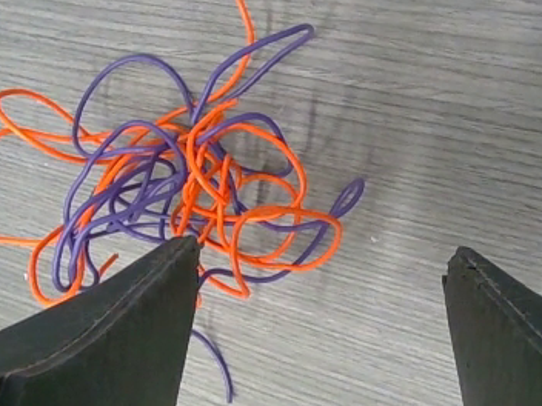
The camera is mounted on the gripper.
- measured depth of the point at (274,120): 20.5 centimetres
- measured depth of the point at (60,308): 10.3 centimetres
- measured depth of the point at (110,394): 9.6 centimetres
- measured depth of the point at (122,289): 11.2 centimetres
- measured depth of the point at (328,249): 20.4 centimetres
- measured depth of the point at (211,368): 24.0 centimetres
- point-to-point distance the point at (80,308)–the point at (328,249): 11.4 centimetres
